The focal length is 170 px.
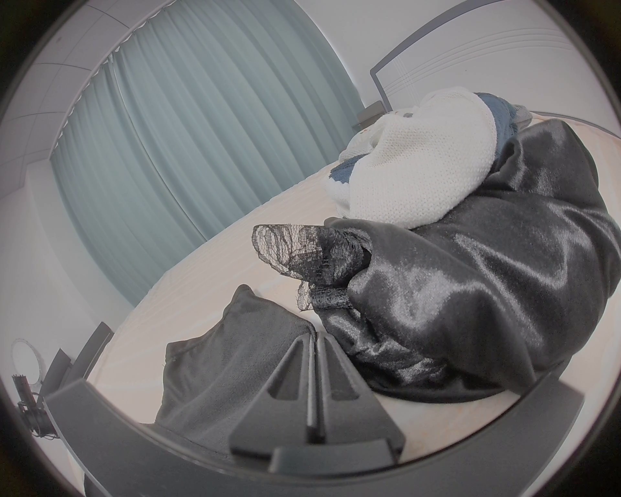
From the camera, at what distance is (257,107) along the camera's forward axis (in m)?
0.979

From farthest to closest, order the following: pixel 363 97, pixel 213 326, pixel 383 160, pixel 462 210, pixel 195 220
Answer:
1. pixel 195 220
2. pixel 363 97
3. pixel 213 326
4. pixel 383 160
5. pixel 462 210

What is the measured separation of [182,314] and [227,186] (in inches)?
47.13

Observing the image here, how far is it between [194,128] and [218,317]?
4.794 ft

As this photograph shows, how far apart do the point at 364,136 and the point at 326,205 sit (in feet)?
2.041

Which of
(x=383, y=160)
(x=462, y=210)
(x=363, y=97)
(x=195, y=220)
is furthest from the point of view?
(x=195, y=220)

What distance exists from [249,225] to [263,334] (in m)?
0.503

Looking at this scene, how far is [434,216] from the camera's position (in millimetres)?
76

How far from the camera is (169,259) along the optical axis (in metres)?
1.344

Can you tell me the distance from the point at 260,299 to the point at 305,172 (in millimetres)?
1282

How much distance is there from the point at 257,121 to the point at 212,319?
1.351m

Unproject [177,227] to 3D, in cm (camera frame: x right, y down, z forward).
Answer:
(-117.3, -17.9, 123.9)

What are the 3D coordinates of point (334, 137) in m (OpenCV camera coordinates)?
(0.202, -0.893, 1.196)

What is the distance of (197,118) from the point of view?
35.95 inches

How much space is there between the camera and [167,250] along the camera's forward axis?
4.278 feet

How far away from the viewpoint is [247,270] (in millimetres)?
250

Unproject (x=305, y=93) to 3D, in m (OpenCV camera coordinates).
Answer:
(-0.033, -1.175, 0.999)

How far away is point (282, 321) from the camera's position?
0.122 metres

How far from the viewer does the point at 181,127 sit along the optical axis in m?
0.912

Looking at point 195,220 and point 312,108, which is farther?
point 195,220

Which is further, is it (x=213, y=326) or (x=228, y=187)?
(x=228, y=187)

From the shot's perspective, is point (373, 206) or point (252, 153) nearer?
point (373, 206)

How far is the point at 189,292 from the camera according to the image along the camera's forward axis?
321 millimetres
